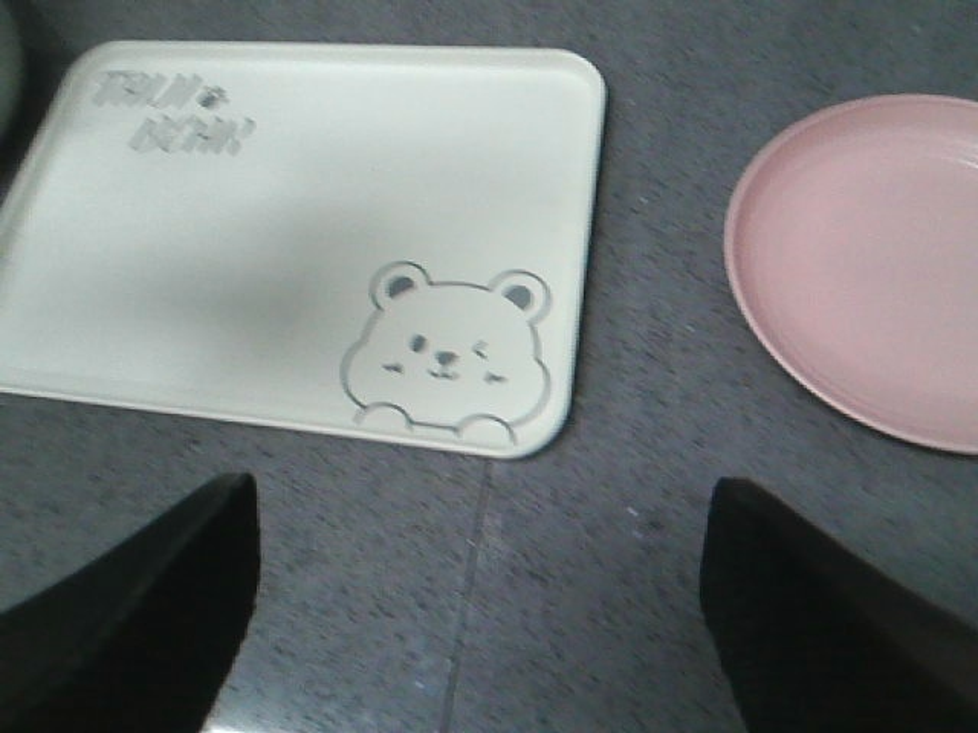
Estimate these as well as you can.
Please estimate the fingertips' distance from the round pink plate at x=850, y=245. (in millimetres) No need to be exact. roughly 357 mm
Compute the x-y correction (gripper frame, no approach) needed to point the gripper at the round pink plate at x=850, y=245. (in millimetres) right: 197 mm, then down: 26 mm
